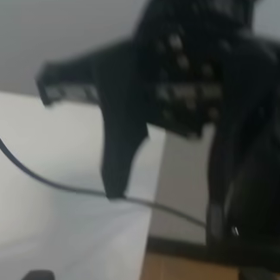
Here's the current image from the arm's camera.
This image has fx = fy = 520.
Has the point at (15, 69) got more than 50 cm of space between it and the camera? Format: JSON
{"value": true}
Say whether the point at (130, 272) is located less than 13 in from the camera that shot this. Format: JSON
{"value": false}
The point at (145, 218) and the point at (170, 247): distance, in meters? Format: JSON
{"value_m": 1.121}
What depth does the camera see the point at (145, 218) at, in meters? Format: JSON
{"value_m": 0.484}
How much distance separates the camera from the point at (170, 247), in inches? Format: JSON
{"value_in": 62.0}
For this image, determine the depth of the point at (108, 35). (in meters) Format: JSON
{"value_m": 1.188}
